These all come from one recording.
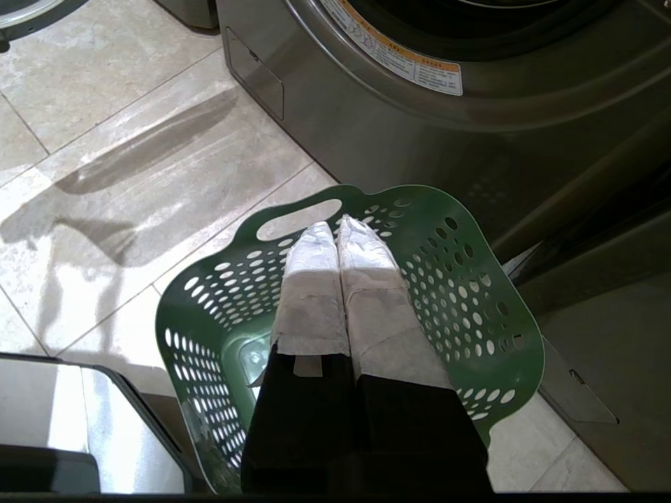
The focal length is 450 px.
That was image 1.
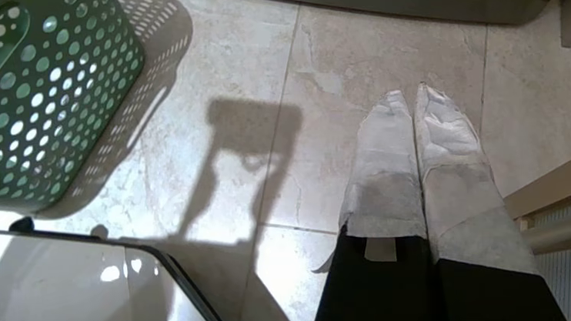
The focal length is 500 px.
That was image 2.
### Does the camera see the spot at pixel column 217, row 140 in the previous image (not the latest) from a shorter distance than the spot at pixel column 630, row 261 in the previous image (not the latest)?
no

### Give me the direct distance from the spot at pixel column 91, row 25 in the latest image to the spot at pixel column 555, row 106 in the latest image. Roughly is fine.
69 centimeters

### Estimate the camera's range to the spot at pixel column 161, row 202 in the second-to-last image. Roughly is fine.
82 centimeters

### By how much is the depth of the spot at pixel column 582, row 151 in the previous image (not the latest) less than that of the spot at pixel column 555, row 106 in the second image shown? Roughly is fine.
31 centimeters

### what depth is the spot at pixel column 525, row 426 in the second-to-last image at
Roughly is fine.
77 centimeters

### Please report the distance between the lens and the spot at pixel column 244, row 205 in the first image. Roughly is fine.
84 centimeters

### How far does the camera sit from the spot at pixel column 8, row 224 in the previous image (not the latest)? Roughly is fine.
77 centimeters

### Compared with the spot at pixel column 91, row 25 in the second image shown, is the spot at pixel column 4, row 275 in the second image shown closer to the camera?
yes

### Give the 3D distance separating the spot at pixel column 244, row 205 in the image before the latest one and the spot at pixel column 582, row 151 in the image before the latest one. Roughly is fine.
56 centimeters

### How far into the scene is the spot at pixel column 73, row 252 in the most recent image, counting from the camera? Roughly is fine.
55 centimeters

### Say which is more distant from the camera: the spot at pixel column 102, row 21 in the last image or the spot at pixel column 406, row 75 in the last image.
the spot at pixel column 406, row 75 in the last image

